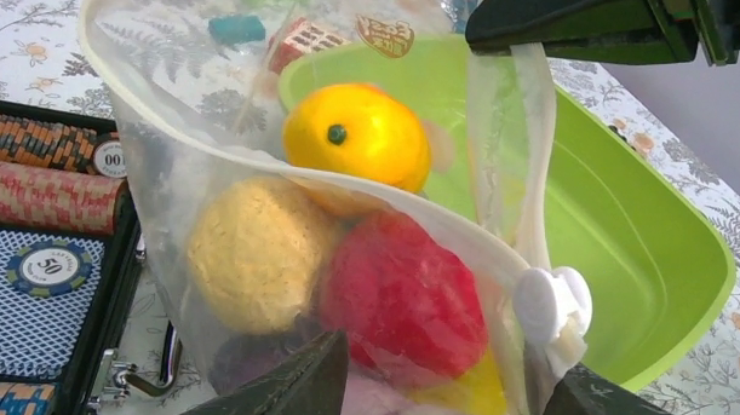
### Could a parallel gripper set to 8.3cm close around the yellowish ball @ [265, 236]? Write 1 for yes and 0 for no.
1

### What's the spatial distance between the yellowish ball @ [265, 236] and the lime-green tray @ [629, 234], in cm? Just the number.
42.9

### For my depth test, please say which of the yellowish ball @ [265, 236] and the lime-green tray is the farther object.
lime-green tray

